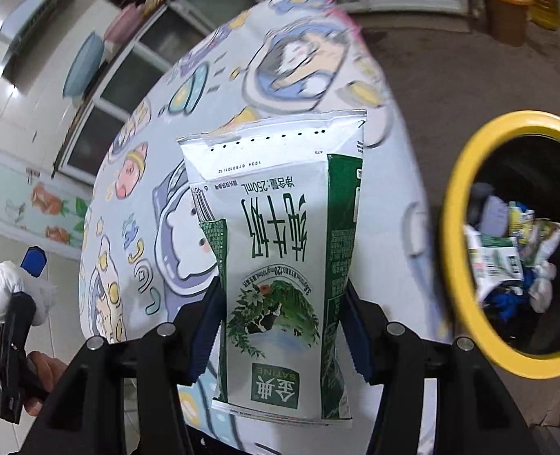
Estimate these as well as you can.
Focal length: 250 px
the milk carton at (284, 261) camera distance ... 104 mm
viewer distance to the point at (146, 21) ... 1106 mm
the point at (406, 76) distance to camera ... 761 mm
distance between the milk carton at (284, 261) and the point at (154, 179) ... 404 mm
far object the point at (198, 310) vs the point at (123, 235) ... the point at (123, 235)
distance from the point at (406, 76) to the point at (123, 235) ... 1065 mm
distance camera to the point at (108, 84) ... 1140 mm
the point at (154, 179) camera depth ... 418 mm
